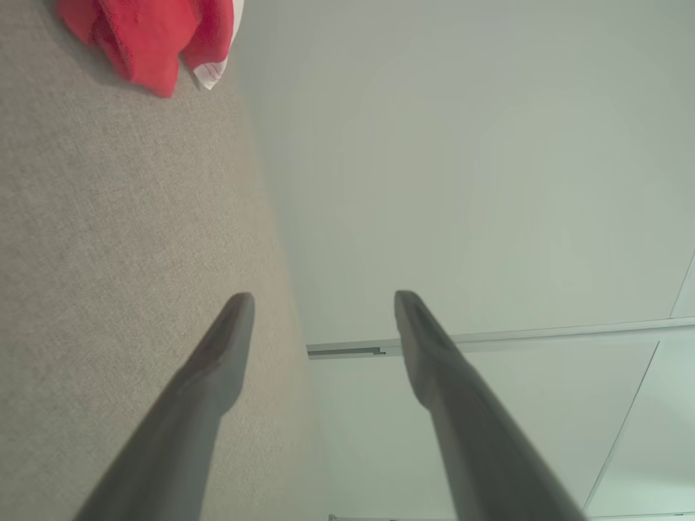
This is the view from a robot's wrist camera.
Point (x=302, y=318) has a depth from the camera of 944 millimeters.
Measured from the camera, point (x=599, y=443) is 1130 millimeters away.
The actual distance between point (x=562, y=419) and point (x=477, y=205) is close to 777 millimeters.
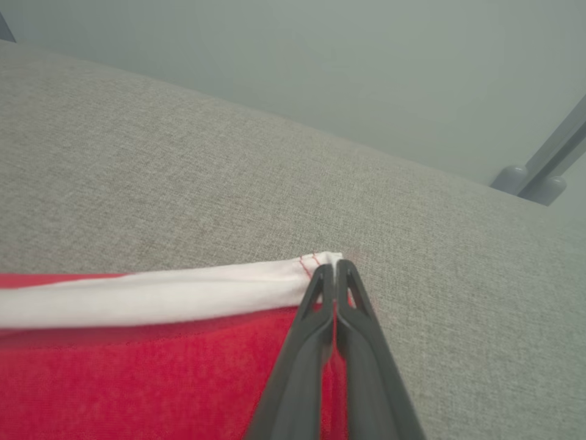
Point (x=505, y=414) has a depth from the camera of 89 millimeters.
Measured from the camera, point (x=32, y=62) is 211 millimeters away.
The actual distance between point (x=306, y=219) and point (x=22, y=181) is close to 121 millimeters.
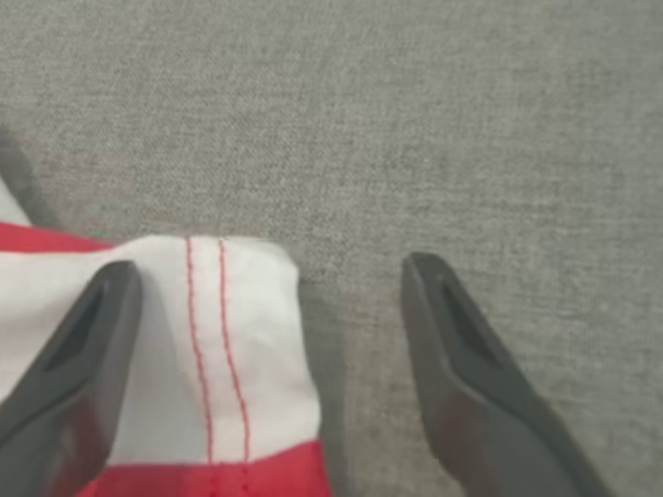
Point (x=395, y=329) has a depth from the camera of 109 millimeters.
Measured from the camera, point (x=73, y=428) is 76 millimeters away.
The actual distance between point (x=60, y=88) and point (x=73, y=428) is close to 107 millimeters.
